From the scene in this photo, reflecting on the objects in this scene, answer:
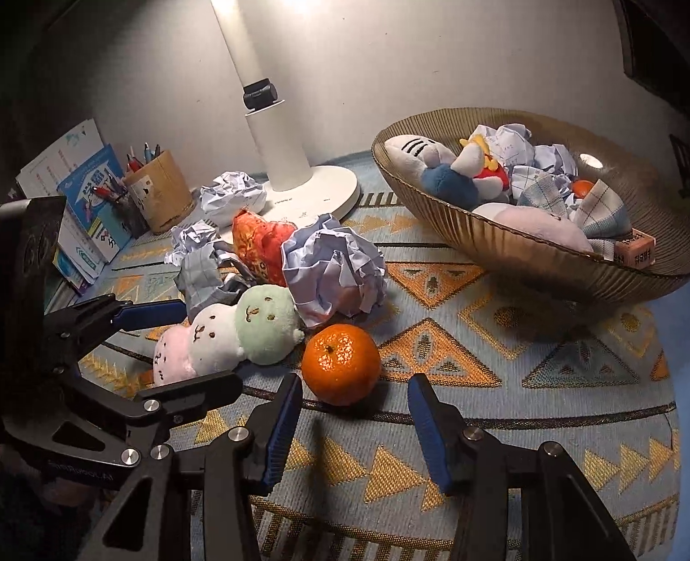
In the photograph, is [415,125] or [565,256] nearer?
[565,256]

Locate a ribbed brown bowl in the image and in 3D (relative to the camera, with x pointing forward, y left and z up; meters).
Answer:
[529,261], at (0.093, -0.074, 0.010)

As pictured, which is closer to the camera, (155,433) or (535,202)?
(155,433)

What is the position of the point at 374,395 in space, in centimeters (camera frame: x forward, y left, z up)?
(13.2, -1.5, -5.8)

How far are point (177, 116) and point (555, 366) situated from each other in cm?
53.6

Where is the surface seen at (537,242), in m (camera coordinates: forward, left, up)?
(0.080, -0.068, 0.015)

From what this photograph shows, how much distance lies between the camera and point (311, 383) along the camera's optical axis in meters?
0.120

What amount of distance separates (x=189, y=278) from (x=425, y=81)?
30.3 centimetres

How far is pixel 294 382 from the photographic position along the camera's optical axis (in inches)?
4.26

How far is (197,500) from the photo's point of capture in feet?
0.335

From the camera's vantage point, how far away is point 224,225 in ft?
0.875

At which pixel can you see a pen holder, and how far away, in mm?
[161,194], 351 mm

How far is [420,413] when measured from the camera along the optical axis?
0.312 feet

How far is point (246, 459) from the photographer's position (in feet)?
0.211

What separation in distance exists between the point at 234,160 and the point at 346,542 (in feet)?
1.495

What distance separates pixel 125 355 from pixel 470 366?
29.7cm

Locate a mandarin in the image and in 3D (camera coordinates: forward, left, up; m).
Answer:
[341,364], at (0.116, 0.002, -0.036)

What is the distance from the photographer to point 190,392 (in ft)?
0.339

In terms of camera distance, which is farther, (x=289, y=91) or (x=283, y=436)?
(x=289, y=91)

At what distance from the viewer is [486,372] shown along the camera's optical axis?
0.124m
